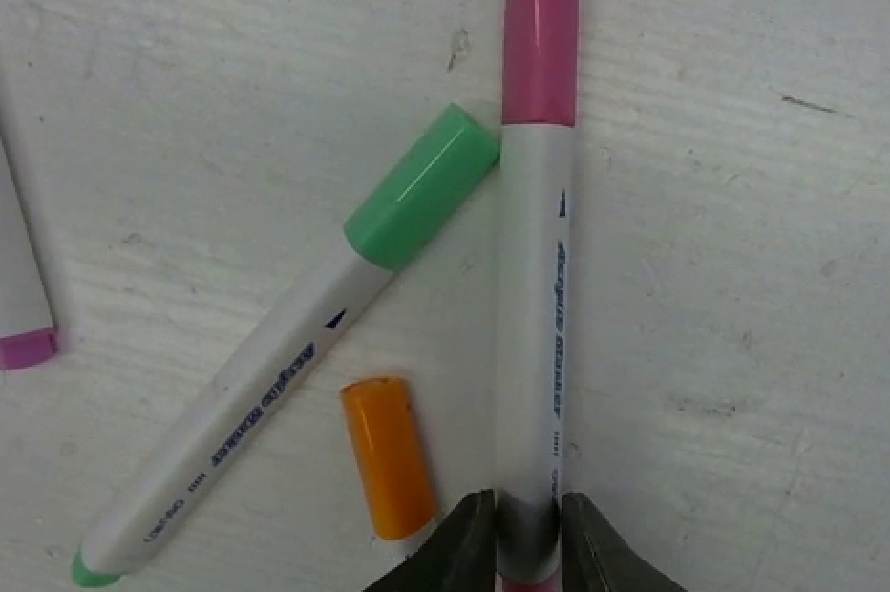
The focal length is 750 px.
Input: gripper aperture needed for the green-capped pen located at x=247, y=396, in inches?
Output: Close to 0.5 in.
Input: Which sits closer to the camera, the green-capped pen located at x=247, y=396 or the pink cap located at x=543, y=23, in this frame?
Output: The pink cap, I think.
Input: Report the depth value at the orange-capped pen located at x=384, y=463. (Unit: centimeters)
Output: The camera is 14.7 cm from the orange-capped pen located at x=384, y=463.
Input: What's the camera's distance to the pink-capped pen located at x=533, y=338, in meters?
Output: 0.137 m or so.
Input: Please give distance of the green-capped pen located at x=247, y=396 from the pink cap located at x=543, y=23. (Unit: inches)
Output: Looks like 3.4 in.
